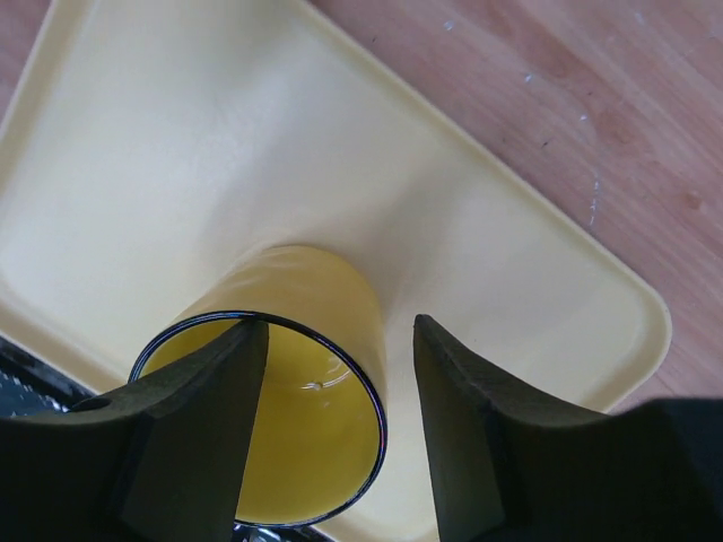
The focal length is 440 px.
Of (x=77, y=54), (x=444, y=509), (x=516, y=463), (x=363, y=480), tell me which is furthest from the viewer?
(x=77, y=54)

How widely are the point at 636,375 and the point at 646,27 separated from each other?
0.510ft

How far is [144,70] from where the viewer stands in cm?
18.9

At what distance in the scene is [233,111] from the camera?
0.631 ft

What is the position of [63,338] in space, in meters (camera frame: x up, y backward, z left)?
(-0.038, -0.238, 0.161)

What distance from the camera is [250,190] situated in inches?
8.02

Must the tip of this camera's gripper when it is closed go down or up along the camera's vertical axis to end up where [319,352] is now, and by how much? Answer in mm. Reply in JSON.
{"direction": "down", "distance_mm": 20}

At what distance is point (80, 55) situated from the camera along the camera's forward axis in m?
0.189

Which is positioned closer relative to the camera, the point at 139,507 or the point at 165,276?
the point at 139,507

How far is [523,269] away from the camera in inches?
8.14

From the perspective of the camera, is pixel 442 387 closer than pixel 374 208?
Yes

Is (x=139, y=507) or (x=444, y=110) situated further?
(x=444, y=110)

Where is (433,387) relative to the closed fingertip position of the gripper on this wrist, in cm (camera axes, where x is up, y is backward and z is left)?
(-1.1, 3.5, -2.6)

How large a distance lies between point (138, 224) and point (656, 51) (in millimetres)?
240

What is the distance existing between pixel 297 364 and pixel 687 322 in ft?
0.625

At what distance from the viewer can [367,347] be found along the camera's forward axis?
5.92 inches

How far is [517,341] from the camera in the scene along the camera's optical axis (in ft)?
0.720

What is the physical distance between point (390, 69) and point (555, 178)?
8.7cm

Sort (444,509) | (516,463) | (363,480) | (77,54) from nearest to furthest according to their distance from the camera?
(516,463) < (444,509) < (363,480) < (77,54)

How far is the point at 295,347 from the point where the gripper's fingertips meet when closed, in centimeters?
6.3

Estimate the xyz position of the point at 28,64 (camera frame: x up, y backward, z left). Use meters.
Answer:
(0.086, -0.184, 0.139)

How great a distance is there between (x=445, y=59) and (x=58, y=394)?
0.283 meters

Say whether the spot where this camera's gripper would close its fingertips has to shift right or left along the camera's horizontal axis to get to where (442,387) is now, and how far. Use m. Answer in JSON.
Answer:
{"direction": "right", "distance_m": 0.026}

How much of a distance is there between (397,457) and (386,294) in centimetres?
10.1

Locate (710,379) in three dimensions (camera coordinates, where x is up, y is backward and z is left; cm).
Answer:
(-5.7, -22.2, -18.0)

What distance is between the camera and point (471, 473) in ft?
0.257

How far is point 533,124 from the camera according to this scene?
188 millimetres
